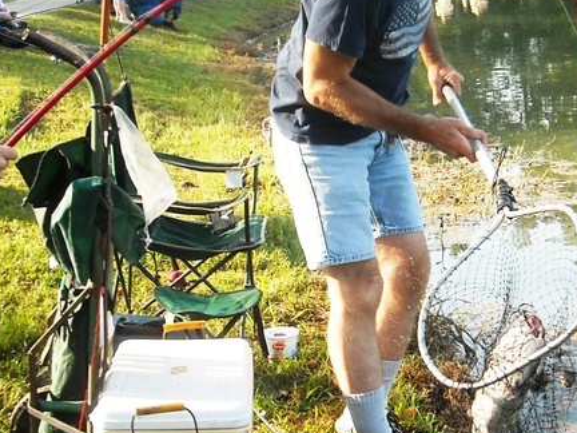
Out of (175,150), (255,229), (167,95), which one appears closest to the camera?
(255,229)

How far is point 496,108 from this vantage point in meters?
12.6

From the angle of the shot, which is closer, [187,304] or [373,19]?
[373,19]

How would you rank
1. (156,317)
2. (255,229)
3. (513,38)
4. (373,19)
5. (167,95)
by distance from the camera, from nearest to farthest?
(373,19), (156,317), (255,229), (167,95), (513,38)

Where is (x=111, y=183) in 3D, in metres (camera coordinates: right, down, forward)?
(-0.57, -0.10, 3.76)

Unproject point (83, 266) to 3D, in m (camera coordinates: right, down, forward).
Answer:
(-0.66, 0.16, 3.75)

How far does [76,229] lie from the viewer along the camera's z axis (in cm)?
371

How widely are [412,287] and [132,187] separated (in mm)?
1252

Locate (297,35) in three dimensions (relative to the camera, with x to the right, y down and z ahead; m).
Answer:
(0.03, -0.63, 4.10)

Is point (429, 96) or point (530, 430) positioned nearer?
point (530, 430)

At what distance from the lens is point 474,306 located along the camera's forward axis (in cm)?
640

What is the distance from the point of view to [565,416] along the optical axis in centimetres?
524

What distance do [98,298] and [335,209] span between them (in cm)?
83

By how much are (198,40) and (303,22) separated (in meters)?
14.2

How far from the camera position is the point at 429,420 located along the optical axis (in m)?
4.72

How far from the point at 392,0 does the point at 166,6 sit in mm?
828

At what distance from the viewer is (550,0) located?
2632cm

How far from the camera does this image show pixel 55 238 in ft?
12.4

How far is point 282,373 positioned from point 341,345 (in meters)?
1.13

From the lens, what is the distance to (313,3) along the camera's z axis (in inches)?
150

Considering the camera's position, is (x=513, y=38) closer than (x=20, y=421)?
No

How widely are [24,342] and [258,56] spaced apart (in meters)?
13.9

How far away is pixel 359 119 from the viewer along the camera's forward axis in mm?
3740
